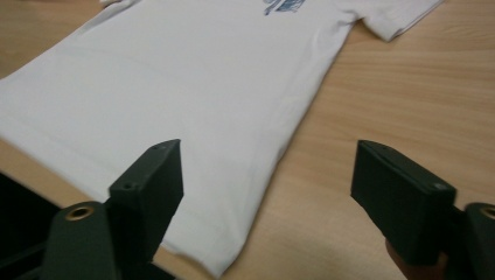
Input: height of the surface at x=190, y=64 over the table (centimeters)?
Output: 0.0 centimeters.
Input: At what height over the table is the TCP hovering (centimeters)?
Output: 5.5 centimeters.
